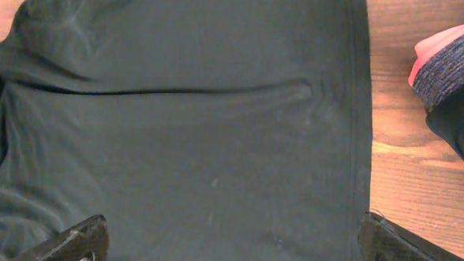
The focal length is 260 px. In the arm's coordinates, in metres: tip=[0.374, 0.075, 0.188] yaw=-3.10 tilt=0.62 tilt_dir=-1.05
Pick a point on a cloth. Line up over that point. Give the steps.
Cloth: pixel (187, 135)
Where the gripper would land: (287, 191)
Error right in the image: about -0.123 m
Error up in the image: about 0.066 m
Image right, in the arm's axes = (cos(yaw), sin(yaw)) = (cos(-3.10), sin(-3.10)) = (-0.999, -0.042)
Image up, in the arm's axes = (-sin(yaw), cos(yaw)) = (0.042, -0.999)
Move = error right * image right + error up * image up = -0.123 * (-0.999, -0.042) + 0.066 * (0.042, -0.999) = (0.126, -0.061) m
Target = tip + move = (0.374, 0.075) + (0.126, -0.061) = (0.500, 0.014) m
Distance to move = sqrt(0.126^2 + (-0.061)^2) = 0.140 m
Lined up before moving (within 0.02 m)? 0.140 >= 0.02, so no
